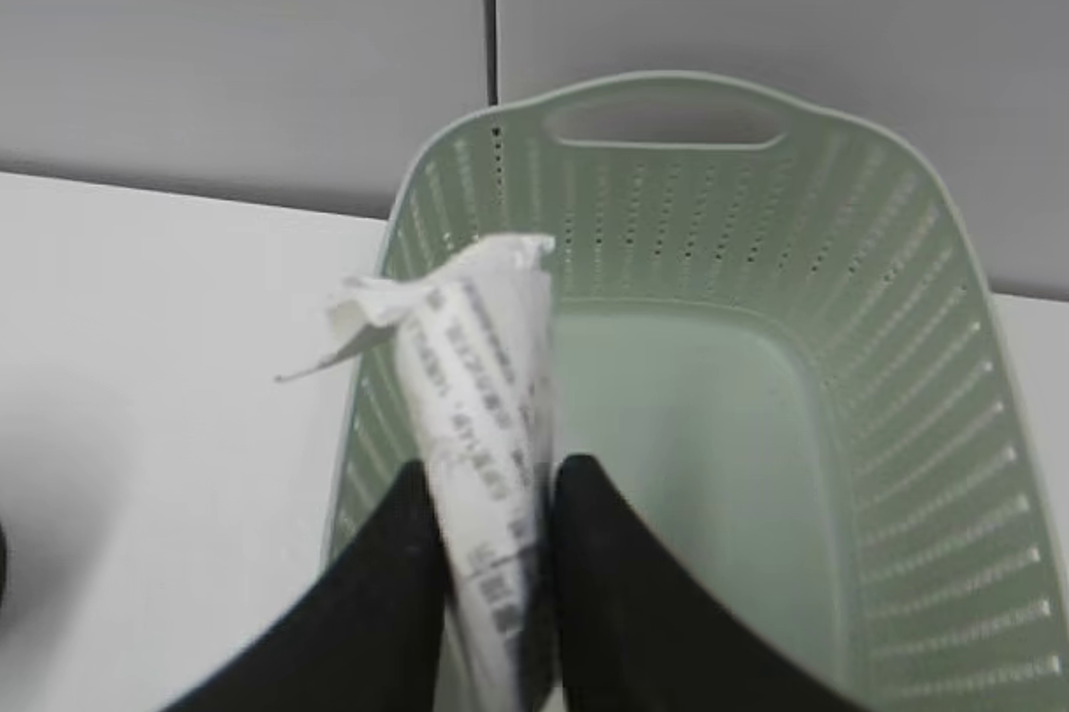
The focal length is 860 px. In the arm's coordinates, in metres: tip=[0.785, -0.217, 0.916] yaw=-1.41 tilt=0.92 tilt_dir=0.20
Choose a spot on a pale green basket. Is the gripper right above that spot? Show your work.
Pale green basket: at (929, 398)
Spot straight below the gripper: (501, 526)
Error right in the image ≈ 0.116 m
Error up in the image ≈ 0.064 m
Image right, in the arm's axes = (cos(yaw), sin(yaw)) = (cos(-1.41), sin(-1.41)) = (0.160, -0.987)
Image up, in the arm's axes = (-sin(yaw), cos(yaw)) = (0.987, 0.160)
Move = error right * image right + error up * image up = 0.116 * (0.160, -0.987) + 0.064 * (0.987, 0.160) = (0.082, -0.104) m
Target = tip + move = (0.785, -0.217) + (0.082, -0.104) = (0.867, -0.321) m
Length of the move = sqrt(0.082^2 + (-0.104)^2) = 0.132 m
Lined up (within 0.02 m)? 0.132 >= 0.02, so no
